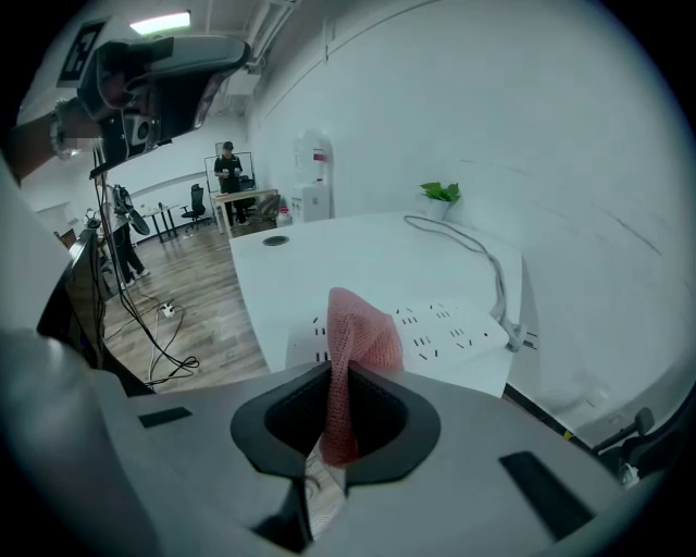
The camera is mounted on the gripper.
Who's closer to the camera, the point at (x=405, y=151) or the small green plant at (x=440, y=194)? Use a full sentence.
Looking at the point at (x=405, y=151) and the small green plant at (x=440, y=194), what sits nearer the lens is the small green plant at (x=440, y=194).

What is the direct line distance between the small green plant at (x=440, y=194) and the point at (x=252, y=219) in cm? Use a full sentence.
The distance of the small green plant at (x=440, y=194) from the point at (x=252, y=219) is about 326 centimeters.

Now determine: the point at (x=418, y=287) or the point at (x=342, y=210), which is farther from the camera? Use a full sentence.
Checking the point at (x=418, y=287) against the point at (x=342, y=210), the farther from the camera turns out to be the point at (x=342, y=210).

